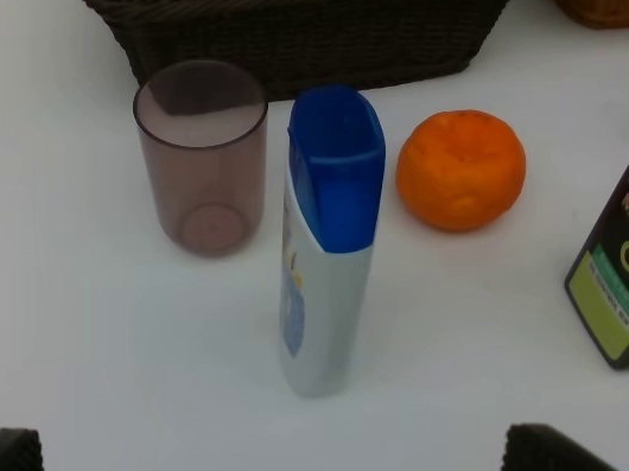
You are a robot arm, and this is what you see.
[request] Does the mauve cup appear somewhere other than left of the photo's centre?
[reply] no
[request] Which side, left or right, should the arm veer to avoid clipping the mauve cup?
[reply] right
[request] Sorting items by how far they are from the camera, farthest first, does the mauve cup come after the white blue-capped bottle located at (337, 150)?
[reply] no
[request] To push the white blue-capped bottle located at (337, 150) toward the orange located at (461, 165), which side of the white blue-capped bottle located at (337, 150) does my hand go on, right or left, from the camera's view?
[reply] left
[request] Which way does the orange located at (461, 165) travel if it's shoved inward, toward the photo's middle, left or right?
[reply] left
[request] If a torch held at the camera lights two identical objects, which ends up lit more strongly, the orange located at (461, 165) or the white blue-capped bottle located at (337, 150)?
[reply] the white blue-capped bottle
